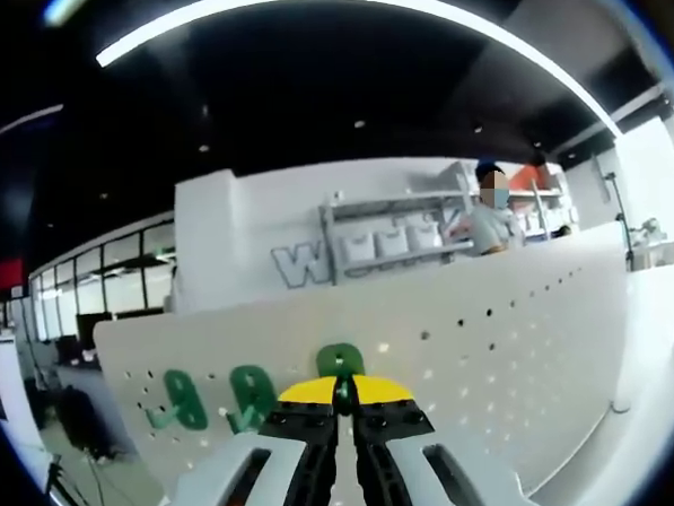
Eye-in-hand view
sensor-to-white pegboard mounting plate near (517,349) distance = 0.133 m.
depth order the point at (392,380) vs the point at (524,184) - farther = The point at (524,184).
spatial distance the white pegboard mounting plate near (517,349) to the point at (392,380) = 0.106 m.
